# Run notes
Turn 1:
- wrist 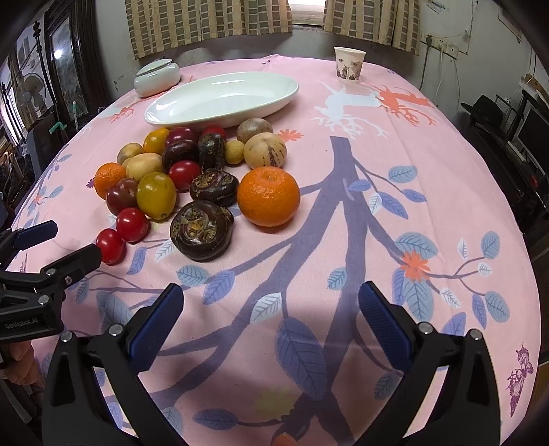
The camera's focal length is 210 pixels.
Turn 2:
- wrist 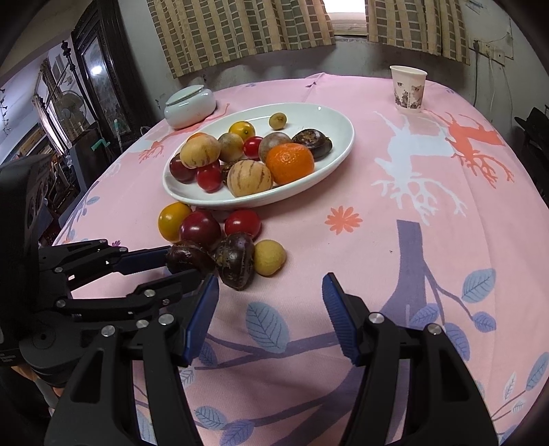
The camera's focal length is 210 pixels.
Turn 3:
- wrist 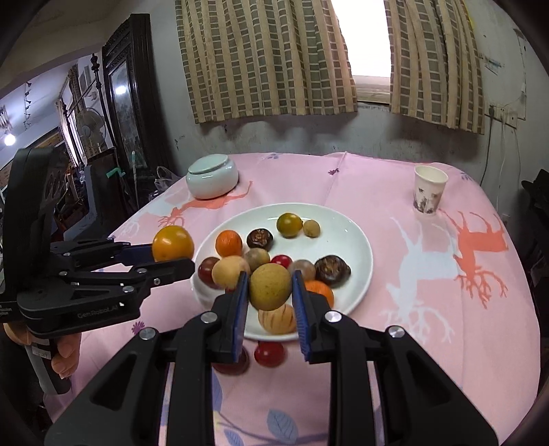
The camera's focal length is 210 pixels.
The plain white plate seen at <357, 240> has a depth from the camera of 12in.
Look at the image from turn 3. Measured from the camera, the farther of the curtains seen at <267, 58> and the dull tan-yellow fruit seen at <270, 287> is the curtains.
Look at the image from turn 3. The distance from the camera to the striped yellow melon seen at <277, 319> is 7in.
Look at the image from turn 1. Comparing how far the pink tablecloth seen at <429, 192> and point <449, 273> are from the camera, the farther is the pink tablecloth seen at <429, 192>.
